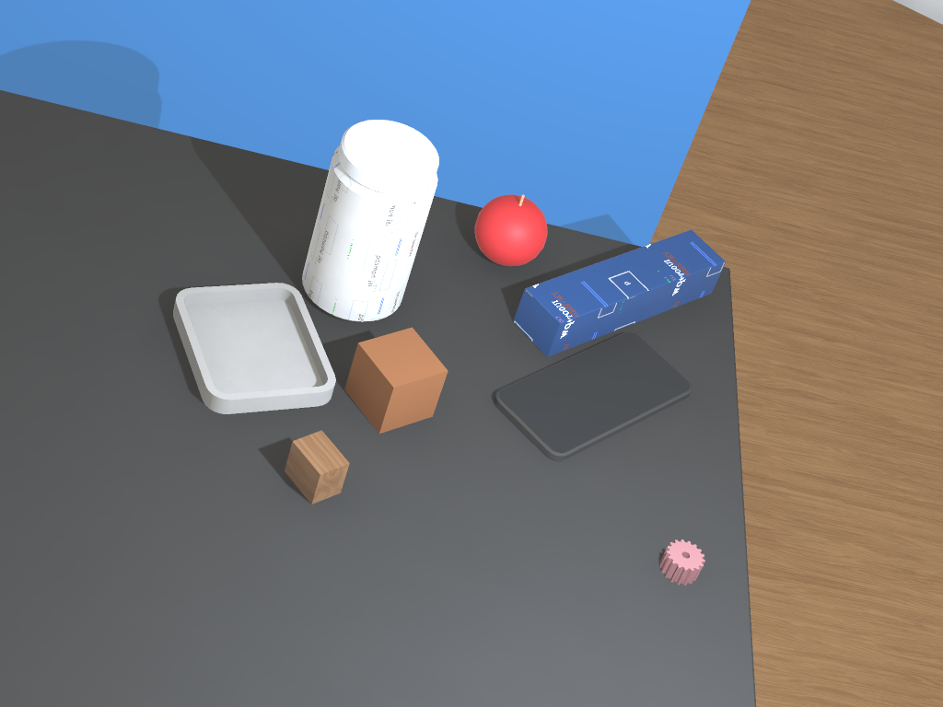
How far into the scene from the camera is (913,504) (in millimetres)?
2854

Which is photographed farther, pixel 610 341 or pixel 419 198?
pixel 610 341

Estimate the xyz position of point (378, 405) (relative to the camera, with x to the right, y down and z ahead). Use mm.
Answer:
(-68, 38, 1362)

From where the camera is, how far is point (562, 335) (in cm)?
147.0

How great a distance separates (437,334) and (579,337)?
11.6 centimetres

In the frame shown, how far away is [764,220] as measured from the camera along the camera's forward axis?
329.4cm

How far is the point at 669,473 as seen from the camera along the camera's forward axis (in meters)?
1.419

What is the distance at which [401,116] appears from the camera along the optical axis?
195.2cm

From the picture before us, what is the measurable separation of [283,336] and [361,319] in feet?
0.216

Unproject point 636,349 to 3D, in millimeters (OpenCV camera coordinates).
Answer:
(133, -3, 1502)

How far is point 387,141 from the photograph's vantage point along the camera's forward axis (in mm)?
1388

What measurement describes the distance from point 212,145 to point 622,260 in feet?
1.173

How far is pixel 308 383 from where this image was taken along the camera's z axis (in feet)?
4.549

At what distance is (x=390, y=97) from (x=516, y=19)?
0.531 feet

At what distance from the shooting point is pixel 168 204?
4.912 feet

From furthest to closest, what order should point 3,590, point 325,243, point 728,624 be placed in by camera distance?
1. point 325,243
2. point 728,624
3. point 3,590

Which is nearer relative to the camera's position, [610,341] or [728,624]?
[728,624]
